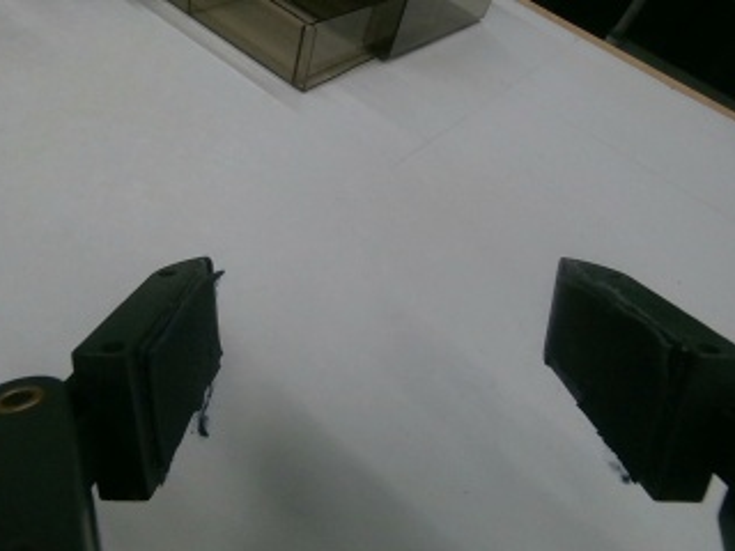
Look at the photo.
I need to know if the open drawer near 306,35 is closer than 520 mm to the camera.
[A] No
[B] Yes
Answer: [B] Yes
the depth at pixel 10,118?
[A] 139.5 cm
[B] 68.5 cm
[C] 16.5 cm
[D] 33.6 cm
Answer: [C] 16.5 cm
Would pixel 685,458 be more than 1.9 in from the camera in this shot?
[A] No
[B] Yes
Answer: [B] Yes
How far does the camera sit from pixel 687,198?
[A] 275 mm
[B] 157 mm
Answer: [A] 275 mm
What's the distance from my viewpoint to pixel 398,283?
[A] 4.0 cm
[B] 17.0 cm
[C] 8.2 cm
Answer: [B] 17.0 cm
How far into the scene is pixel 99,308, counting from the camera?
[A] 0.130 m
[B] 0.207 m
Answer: [A] 0.130 m
